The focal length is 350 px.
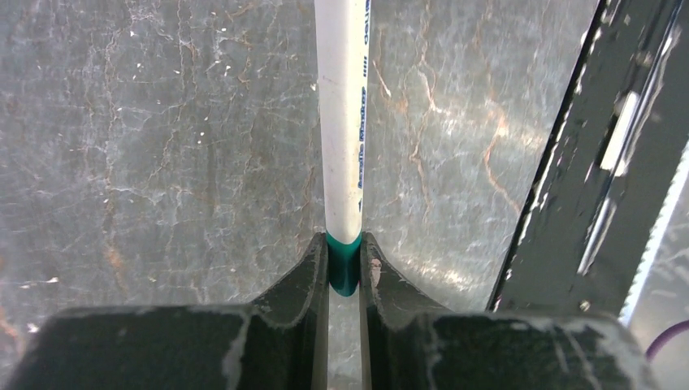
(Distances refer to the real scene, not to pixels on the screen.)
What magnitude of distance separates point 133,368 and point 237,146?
28.9 cm

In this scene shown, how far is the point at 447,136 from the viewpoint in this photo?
0.309 m

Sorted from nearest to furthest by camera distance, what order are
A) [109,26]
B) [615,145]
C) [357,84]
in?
[357,84] < [109,26] < [615,145]

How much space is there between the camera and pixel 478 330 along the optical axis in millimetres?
34

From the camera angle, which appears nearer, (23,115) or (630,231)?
(23,115)

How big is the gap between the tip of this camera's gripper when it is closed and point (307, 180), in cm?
16.6

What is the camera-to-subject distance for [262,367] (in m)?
0.044

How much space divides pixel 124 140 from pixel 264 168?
122 mm

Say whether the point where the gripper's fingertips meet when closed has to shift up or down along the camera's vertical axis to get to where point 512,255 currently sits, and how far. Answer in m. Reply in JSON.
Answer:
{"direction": "down", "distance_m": 0.036}

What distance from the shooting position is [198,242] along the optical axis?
0.308m

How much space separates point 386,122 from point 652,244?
270 millimetres

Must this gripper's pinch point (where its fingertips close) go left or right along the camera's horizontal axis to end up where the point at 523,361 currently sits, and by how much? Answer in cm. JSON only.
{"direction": "right", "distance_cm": 1.8}

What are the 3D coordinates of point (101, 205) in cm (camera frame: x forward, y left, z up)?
(30.3, 21.6, -0.9)

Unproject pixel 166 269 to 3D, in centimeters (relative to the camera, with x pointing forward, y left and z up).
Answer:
(30.9, 16.2, -6.5)

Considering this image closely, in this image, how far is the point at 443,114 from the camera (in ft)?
1.009

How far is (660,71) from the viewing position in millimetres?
309

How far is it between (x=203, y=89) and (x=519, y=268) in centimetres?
32.2

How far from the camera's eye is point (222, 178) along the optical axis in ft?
1.000

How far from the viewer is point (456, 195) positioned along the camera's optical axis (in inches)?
12.35

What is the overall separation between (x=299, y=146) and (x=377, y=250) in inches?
7.97

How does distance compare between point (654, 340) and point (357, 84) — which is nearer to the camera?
point (357, 84)

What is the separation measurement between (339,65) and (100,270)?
1.074 ft

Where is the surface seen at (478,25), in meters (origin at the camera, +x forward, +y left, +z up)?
(0.303, -0.111, 0.148)

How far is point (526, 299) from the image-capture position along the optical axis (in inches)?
12.67

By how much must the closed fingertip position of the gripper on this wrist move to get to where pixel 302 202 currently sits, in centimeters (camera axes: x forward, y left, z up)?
(16.0, 4.0, 1.3)

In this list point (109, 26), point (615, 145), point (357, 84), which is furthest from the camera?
point (615, 145)
